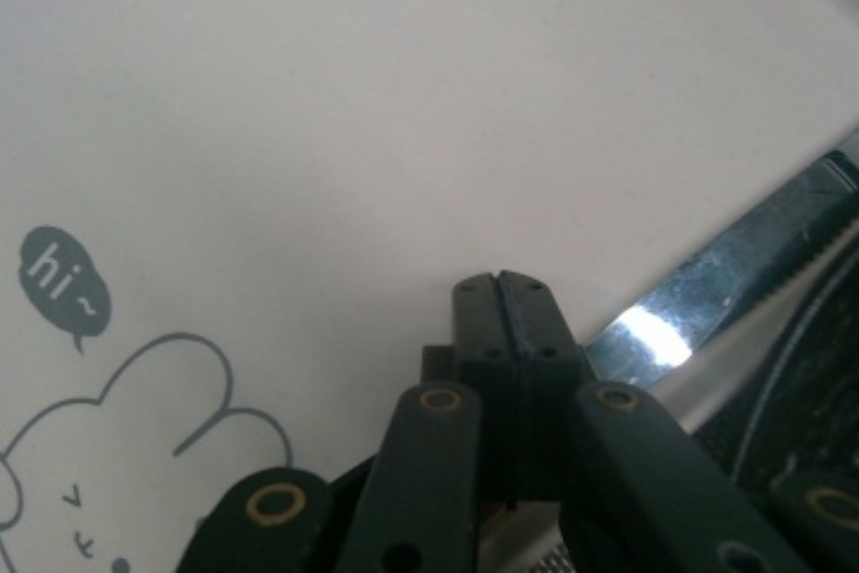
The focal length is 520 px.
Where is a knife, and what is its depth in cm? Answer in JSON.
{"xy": [783, 232], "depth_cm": 10.7}
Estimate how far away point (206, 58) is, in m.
0.13
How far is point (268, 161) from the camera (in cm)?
12.6
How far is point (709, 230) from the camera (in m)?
0.11
